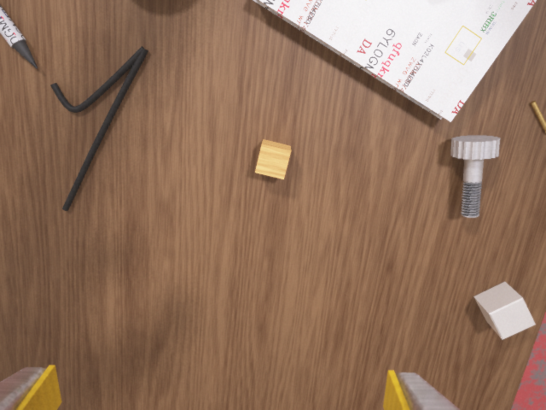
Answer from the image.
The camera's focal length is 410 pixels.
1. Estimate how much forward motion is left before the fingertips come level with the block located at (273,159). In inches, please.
10.8
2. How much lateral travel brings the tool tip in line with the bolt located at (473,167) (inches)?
7.4 to the right
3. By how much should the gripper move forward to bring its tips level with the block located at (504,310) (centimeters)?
25.9
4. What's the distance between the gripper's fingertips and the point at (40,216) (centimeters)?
38.3
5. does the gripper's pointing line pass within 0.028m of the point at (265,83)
no
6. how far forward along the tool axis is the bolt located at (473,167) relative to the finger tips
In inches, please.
10.7
